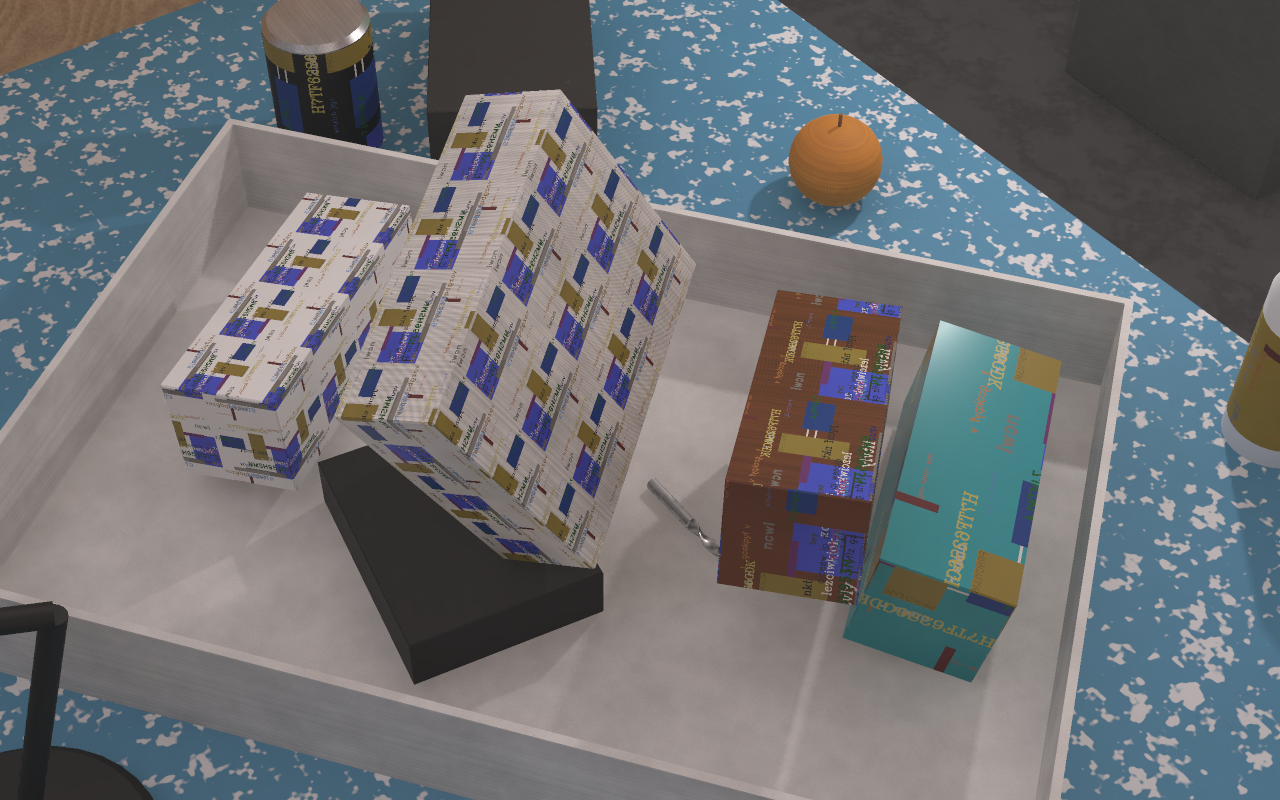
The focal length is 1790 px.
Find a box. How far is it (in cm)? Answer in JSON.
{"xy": [809, 449], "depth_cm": 91.4}
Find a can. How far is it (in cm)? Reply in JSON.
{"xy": [323, 69], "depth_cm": 120.5}
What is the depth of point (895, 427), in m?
1.109
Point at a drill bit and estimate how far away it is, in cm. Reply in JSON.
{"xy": [682, 515], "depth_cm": 104.9}
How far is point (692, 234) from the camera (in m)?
1.144
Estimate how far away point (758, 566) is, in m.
0.916
